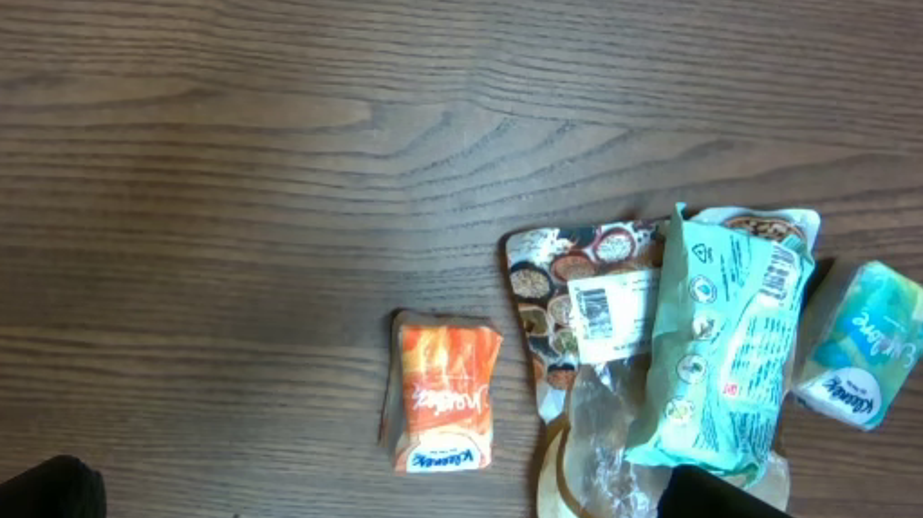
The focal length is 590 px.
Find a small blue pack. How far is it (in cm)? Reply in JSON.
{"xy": [871, 343], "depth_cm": 27.9}
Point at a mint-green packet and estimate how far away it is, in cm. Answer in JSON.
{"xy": [721, 343], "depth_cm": 25.6}
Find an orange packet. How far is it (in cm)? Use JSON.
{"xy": [447, 396], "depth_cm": 27.4}
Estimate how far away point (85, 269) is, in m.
0.288
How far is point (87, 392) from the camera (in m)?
0.296
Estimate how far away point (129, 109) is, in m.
0.278
